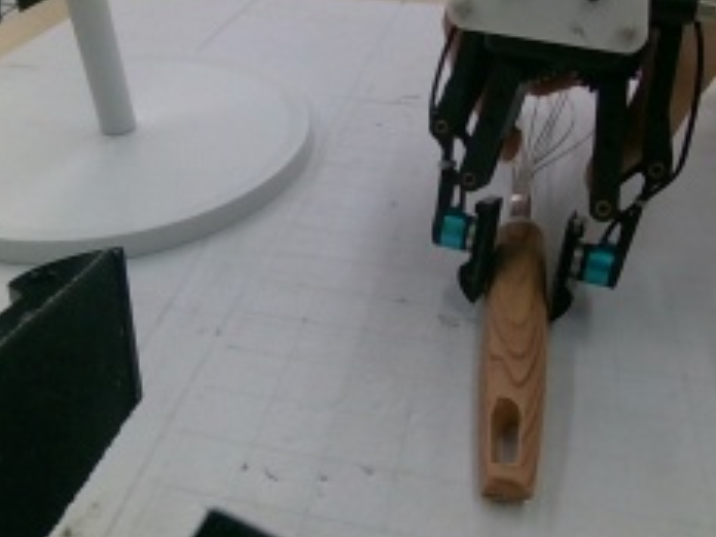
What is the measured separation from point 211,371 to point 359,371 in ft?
0.176

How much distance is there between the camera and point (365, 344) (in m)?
0.257

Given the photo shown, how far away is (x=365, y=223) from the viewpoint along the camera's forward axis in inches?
12.49

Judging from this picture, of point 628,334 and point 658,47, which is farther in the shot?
point 628,334

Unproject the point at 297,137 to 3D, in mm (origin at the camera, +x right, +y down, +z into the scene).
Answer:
(-32, -71, 361)

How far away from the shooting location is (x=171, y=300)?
0.908 feet

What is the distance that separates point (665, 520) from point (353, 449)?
0.319ft

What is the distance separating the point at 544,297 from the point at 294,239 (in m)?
0.116

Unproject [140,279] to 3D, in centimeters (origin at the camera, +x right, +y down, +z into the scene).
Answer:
(-9.2, 0.4, 28.8)

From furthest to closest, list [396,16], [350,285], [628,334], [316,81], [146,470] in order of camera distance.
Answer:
[396,16]
[316,81]
[350,285]
[628,334]
[146,470]

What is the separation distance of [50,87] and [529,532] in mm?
371

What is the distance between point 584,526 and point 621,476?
23mm

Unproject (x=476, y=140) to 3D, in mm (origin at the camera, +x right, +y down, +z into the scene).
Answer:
(45, -49, 250)

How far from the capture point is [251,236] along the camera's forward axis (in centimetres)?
31.1

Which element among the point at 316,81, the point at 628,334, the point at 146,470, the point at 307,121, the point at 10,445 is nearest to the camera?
the point at 10,445

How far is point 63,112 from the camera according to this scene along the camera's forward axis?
1.270 ft

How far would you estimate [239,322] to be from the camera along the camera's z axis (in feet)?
0.875

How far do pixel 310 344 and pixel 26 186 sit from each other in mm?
170

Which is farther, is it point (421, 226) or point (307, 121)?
point (307, 121)

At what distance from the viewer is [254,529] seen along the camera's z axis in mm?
200

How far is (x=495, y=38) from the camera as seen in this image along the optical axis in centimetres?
22.6

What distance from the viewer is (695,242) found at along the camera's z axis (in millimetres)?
304

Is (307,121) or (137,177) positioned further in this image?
(307,121)
